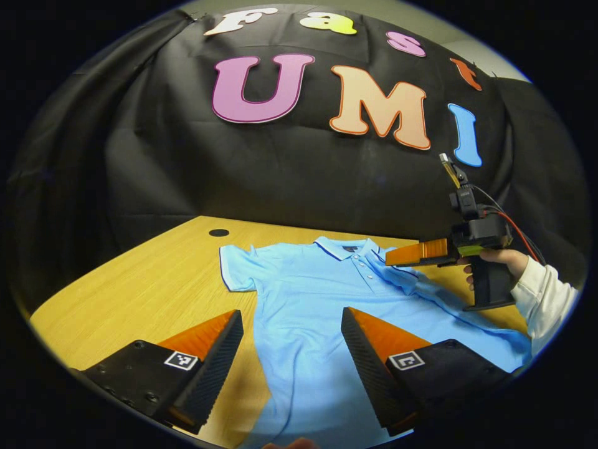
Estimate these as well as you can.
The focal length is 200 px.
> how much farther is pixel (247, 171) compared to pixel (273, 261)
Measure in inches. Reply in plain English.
Relative to pixel (273, 261), pixel (247, 171) is further back by 6.8 inches.
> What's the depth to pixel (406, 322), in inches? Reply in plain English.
Pixel (406, 322) sits 8.6 inches from the camera.
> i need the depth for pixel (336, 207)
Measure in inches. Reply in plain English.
Pixel (336, 207) sits 23.4 inches from the camera.
